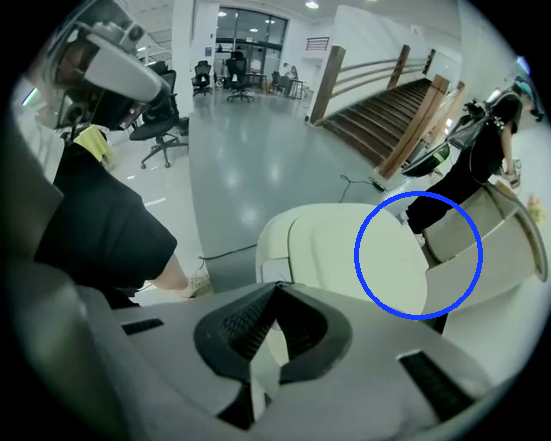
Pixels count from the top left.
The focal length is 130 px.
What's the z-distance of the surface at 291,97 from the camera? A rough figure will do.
approx. 3.7 metres
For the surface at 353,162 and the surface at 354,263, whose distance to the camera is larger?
the surface at 353,162
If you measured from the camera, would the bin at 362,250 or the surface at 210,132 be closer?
the bin at 362,250
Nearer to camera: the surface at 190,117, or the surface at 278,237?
the surface at 278,237
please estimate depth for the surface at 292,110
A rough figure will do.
approx. 2.3 metres
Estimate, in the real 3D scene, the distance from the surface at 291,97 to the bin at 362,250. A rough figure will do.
approx. 5.7 metres
